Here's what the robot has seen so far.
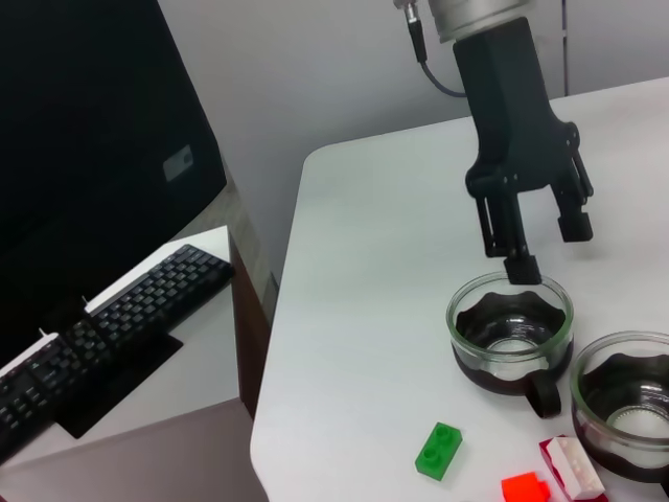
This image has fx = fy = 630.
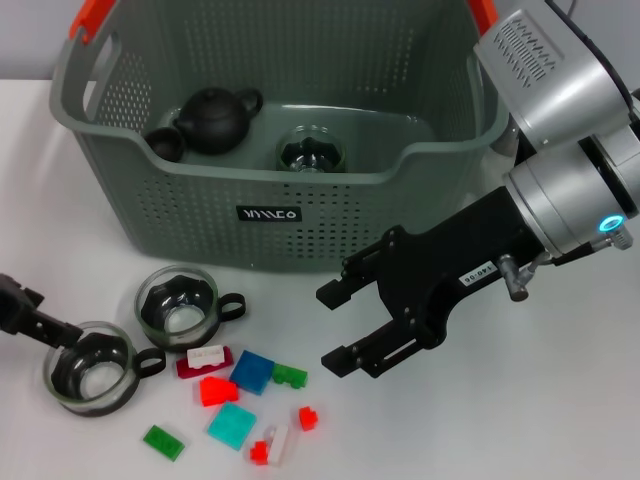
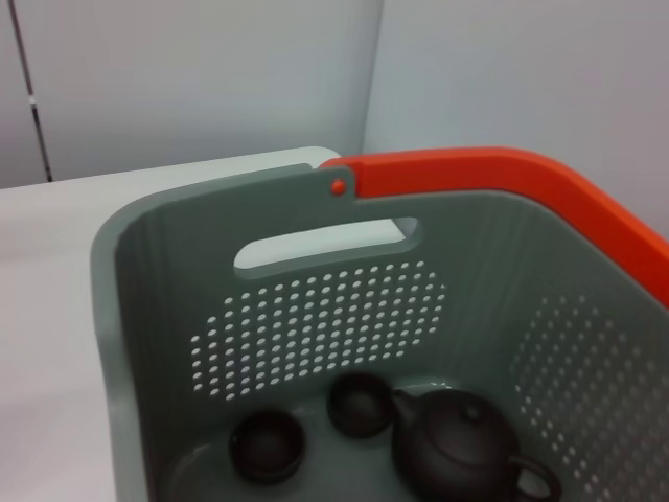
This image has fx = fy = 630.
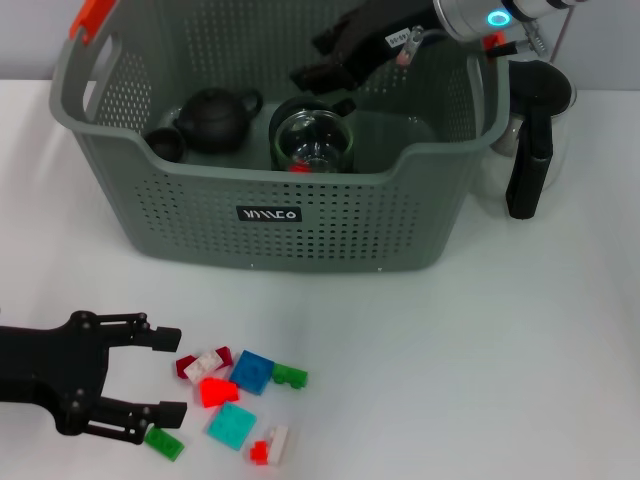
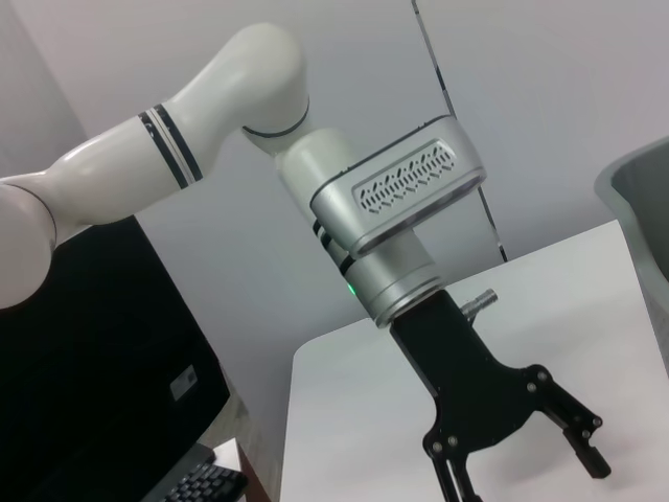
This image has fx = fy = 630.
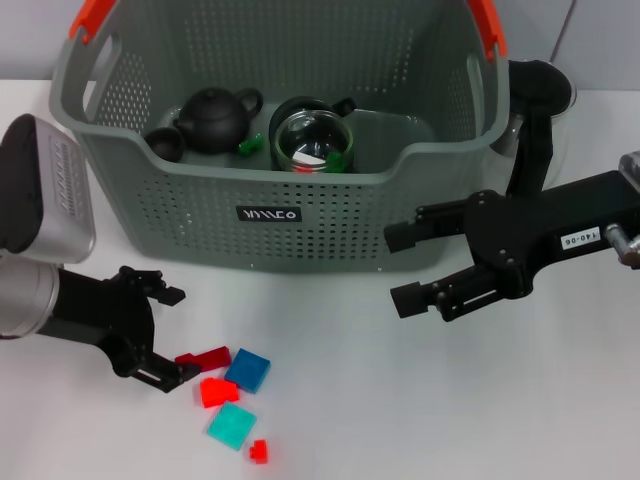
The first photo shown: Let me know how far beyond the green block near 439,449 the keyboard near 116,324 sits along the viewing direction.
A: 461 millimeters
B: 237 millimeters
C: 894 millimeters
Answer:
A
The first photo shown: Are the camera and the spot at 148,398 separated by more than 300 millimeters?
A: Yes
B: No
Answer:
A
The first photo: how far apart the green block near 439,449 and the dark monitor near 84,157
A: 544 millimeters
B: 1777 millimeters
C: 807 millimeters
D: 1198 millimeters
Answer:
A
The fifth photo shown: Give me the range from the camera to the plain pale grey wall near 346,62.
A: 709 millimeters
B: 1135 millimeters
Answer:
A
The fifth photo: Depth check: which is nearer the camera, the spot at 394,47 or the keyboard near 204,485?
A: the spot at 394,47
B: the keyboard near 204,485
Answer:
A
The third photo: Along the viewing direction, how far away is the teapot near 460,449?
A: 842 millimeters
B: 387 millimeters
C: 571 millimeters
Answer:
B
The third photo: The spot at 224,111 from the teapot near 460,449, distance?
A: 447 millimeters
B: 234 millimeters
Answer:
A
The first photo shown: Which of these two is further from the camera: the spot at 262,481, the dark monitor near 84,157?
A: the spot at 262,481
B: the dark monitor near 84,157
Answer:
B
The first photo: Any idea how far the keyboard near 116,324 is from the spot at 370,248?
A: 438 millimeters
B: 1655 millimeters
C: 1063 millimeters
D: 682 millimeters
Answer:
A
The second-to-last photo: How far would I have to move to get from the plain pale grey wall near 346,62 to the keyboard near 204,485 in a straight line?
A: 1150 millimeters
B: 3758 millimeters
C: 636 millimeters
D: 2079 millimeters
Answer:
C
